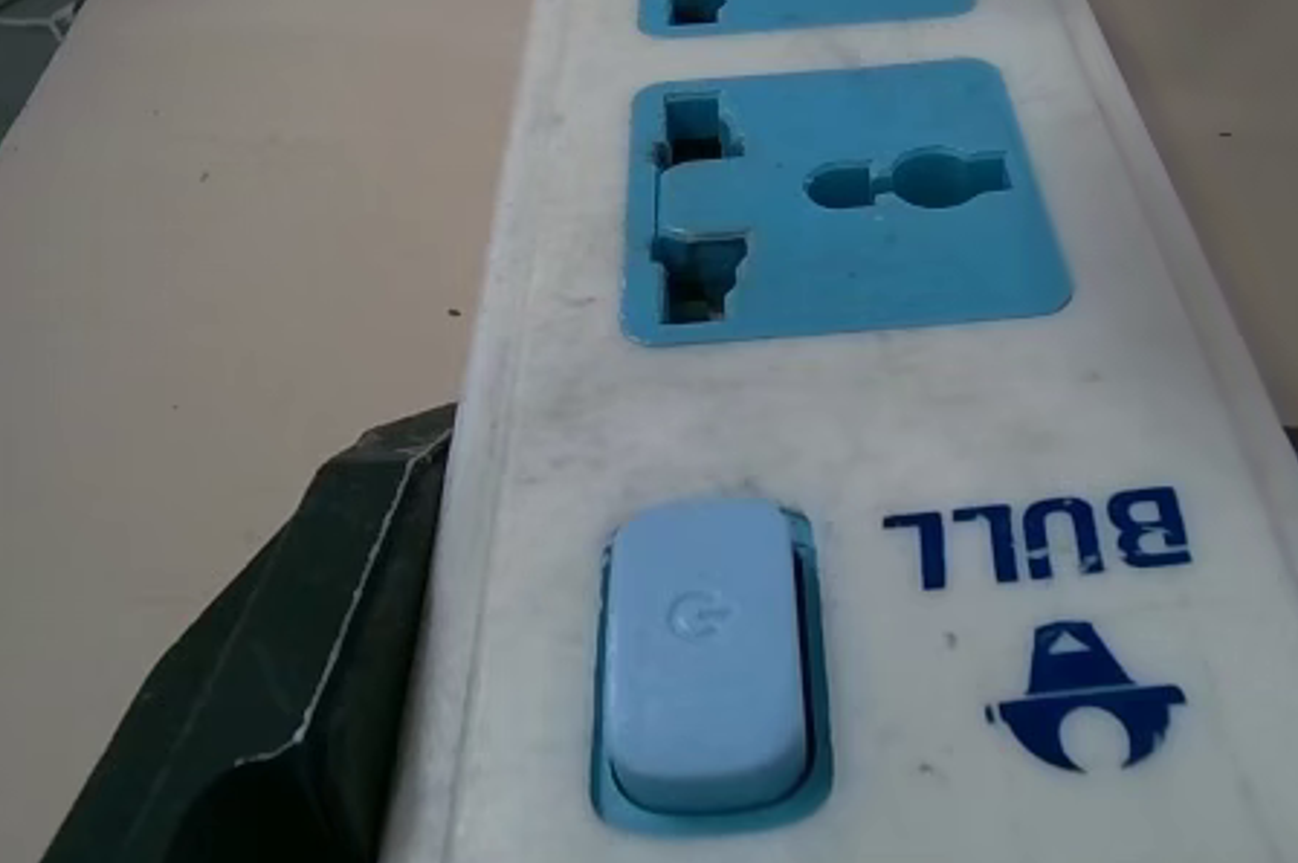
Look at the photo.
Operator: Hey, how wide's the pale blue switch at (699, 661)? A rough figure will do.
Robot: Around 1 centimeter
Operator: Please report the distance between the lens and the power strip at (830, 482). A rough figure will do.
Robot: Around 7 centimeters
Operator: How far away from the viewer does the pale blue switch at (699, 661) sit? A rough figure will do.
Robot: Around 6 centimeters
